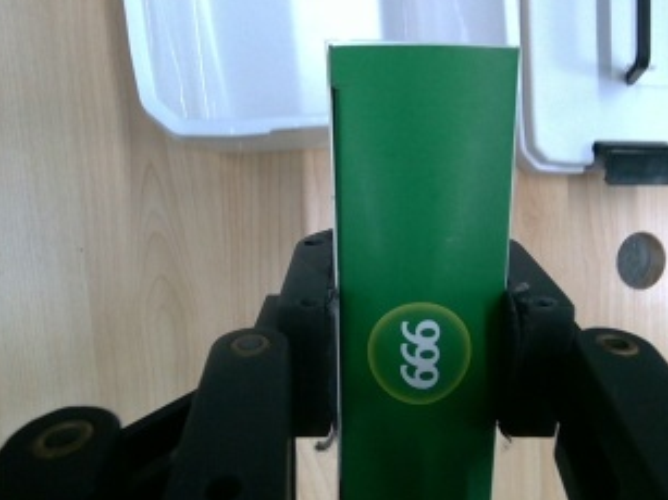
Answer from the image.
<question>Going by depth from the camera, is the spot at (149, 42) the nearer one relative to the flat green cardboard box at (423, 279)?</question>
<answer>No</answer>
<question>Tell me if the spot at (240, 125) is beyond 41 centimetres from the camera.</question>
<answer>No</answer>
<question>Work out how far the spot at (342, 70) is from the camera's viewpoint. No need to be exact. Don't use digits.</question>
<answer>Seven centimetres</answer>
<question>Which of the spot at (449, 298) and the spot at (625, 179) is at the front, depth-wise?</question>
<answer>The spot at (449, 298)</answer>
